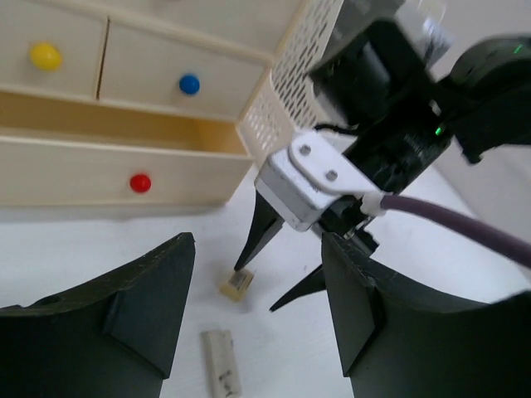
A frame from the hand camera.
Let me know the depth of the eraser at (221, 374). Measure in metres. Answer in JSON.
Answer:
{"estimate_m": 0.261}
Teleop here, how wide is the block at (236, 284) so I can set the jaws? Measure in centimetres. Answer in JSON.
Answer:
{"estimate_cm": 2.1}
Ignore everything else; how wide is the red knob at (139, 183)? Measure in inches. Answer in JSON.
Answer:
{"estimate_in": 0.8}
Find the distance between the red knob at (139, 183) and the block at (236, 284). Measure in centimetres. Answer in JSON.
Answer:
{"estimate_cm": 13.3}
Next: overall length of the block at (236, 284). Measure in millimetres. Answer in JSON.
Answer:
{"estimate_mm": 32}
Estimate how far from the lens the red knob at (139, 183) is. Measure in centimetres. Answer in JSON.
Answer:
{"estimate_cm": 30.0}
